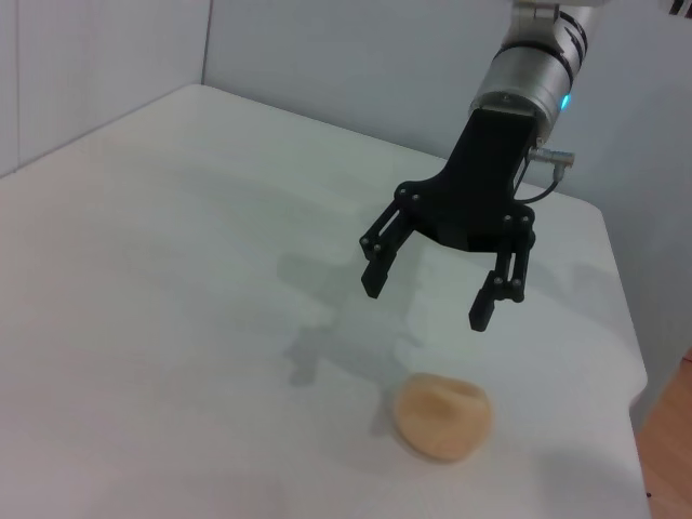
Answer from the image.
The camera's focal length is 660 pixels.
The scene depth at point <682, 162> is 82 centimetres.
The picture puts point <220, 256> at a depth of 56 centimetres.
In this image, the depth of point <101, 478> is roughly 35 centimetres.
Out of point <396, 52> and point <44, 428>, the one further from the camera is point <396, 52>.
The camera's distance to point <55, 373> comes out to 41 centimetres.
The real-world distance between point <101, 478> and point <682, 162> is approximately 76 centimetres.
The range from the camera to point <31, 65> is 60 centimetres.
